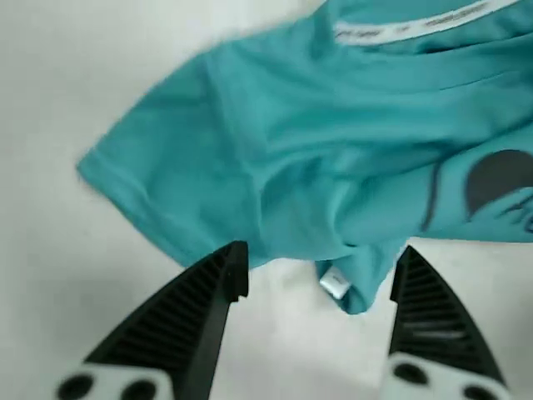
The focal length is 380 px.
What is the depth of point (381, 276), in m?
0.237
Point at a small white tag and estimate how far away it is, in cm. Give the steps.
Location: (335, 286)
Edges: (324, 273), (345, 293)
Size in the image = sqrt((345 - 324)^2 + (293 - 273)^2) = 29 px
True size ≈ 1.9 cm
Distance = focal length * true size / size in the image = 380 * 1.9 / 29 = 24.9 cm
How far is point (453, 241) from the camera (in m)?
0.230
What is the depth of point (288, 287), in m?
0.243
